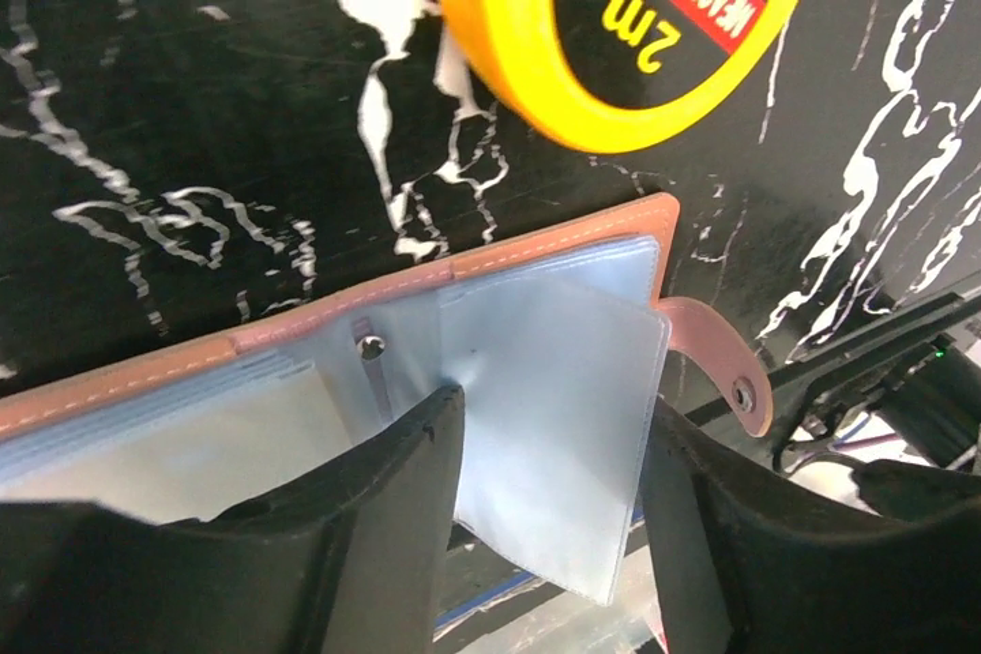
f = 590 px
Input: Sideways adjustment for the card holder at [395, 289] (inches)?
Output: 1.2 in left.
